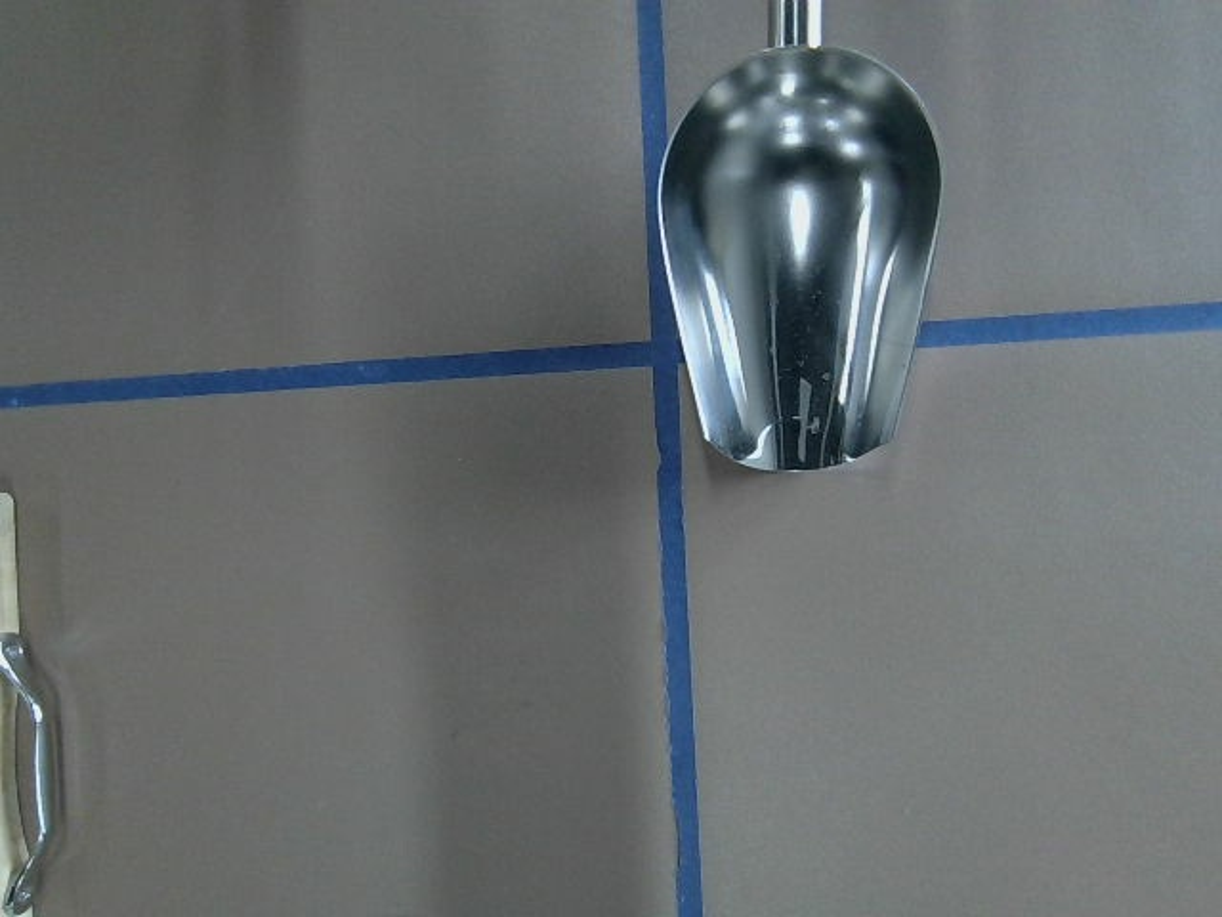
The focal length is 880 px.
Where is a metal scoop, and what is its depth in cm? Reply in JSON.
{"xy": [802, 266], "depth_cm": 31.8}
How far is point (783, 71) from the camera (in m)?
0.30
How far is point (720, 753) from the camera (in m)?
0.35
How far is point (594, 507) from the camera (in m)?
0.36
